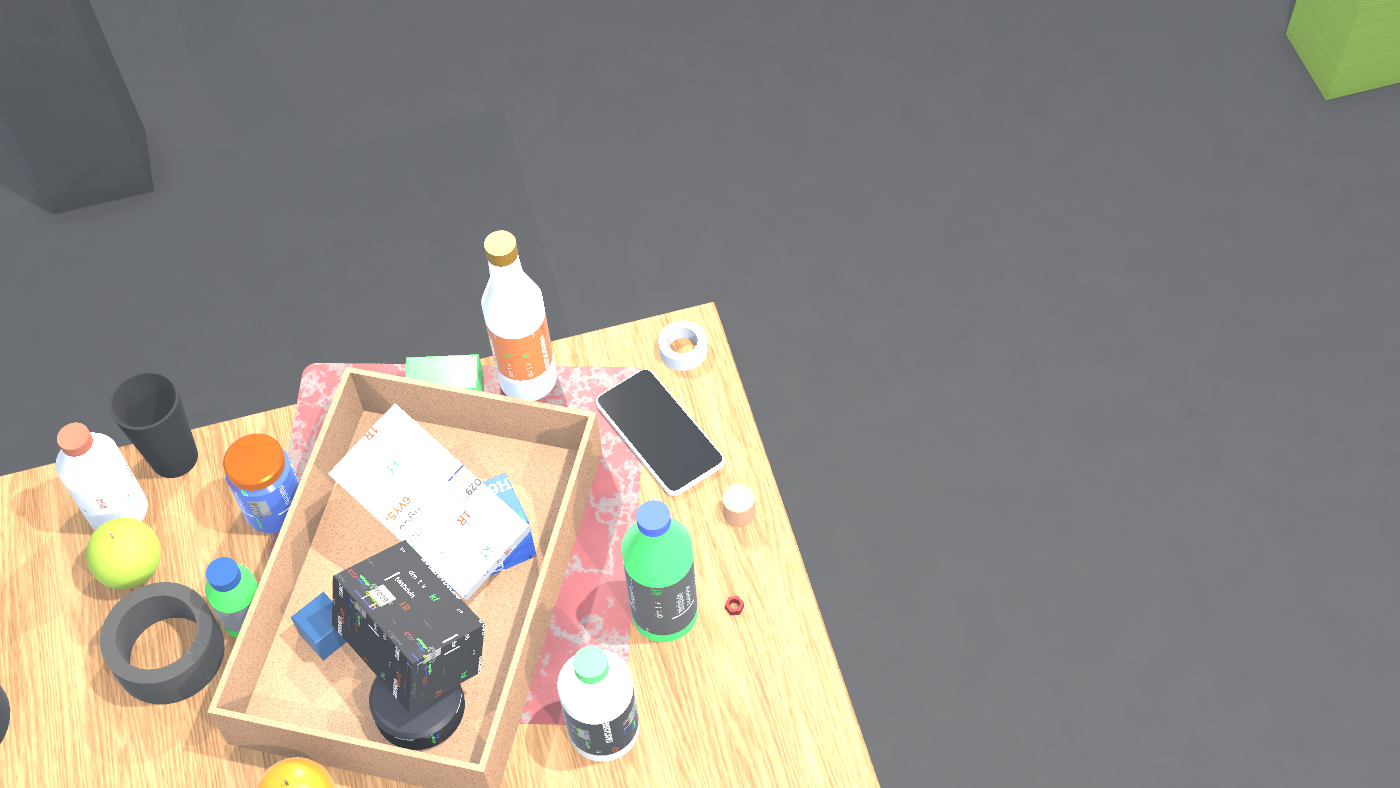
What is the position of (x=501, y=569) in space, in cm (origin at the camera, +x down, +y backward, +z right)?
(17.1, -183.6, -19.3)

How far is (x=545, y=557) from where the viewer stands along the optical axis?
1.76 metres

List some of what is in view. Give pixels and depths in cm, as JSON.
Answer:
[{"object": "cylinder", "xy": [738, 505], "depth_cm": 183.8}, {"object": "cup", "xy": [155, 422], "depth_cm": 190.8}]

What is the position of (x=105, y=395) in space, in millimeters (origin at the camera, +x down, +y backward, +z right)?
(2, -2877, -907)

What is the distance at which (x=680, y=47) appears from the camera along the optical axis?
3219mm

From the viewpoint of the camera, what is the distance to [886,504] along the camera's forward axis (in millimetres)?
2725

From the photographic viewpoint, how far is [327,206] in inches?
120.47

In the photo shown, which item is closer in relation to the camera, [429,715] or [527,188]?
[429,715]

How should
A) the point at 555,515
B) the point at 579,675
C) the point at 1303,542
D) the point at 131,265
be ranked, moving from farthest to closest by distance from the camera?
the point at 131,265 → the point at 1303,542 → the point at 555,515 → the point at 579,675

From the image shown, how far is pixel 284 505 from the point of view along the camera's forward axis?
183.9 cm

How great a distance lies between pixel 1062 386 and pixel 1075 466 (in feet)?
0.46

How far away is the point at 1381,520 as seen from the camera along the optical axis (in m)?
2.68

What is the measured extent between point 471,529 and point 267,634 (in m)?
0.23

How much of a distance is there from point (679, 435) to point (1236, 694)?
1047mm

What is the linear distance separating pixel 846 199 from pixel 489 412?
127.0 centimetres

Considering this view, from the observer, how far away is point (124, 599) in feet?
5.87

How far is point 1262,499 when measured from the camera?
8.883 ft

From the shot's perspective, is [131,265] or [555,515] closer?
[555,515]
